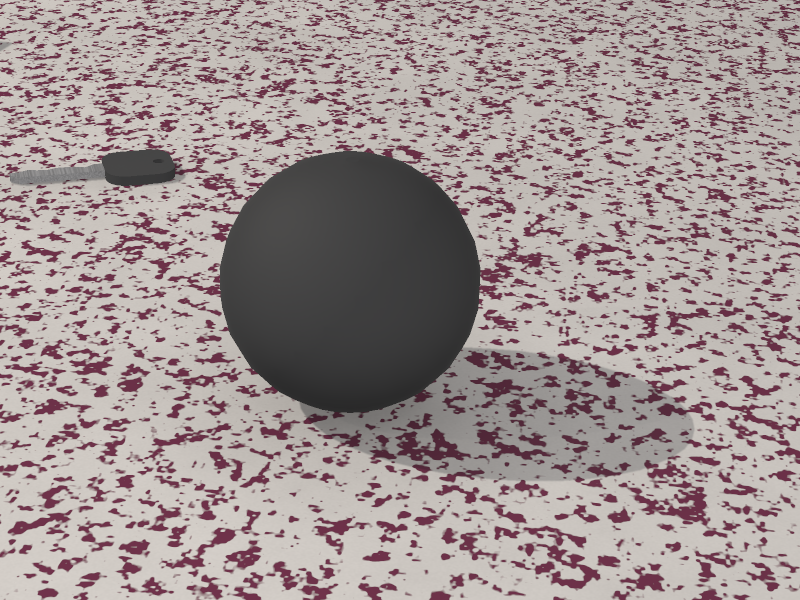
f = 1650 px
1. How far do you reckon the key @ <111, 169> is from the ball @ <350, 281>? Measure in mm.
Roughly 203 mm.
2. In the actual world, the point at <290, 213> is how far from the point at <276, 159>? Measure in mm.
It's about 197 mm.
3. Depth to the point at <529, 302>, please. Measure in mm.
Estimated at 490 mm.
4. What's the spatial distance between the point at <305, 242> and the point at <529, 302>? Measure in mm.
Approximately 117 mm.
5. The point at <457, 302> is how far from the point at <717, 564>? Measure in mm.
That's roughly 88 mm.
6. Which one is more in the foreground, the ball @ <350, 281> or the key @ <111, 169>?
That's the ball.
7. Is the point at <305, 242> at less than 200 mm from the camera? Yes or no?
no
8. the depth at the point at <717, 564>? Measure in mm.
372 mm, roughly.
